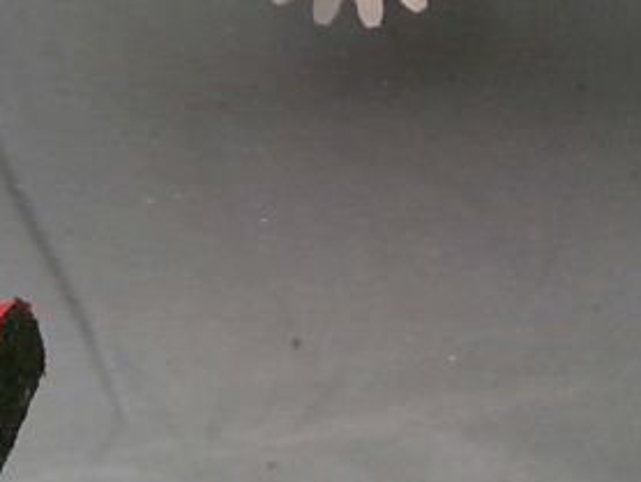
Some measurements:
Query: Estimate the camera's range to pixel column 1, row 418. Report lengths in inches.
Result: 3.6 inches.
Query: Looking at this photo, is pixel column 503, row 464 farther from the camera than pixel column 298, row 314? Reply YES or NO.
Result: YES.
Query: Work out how far pixel column 79, row 434 is from pixel column 134, row 12. Report lengths in inches.
Result: 4.8 inches.
Query: Compare the depth of pixel column 134, row 12 and pixel column 8, row 439; which is closer to the camera?
Result: Pixel column 8, row 439.
Query: Distance, pixel column 298, row 314 to pixel column 503, row 464? Report lengths in inches.
Result: 3.2 inches.
Query: Work out how far pixel column 8, row 439 is from pixel column 169, row 199. Report lengths in inches.
Result: 4.3 inches.
Query: Is pixel column 169, row 199 or pixel column 79, row 434 the nearer one?
Result: Pixel column 169, row 199.
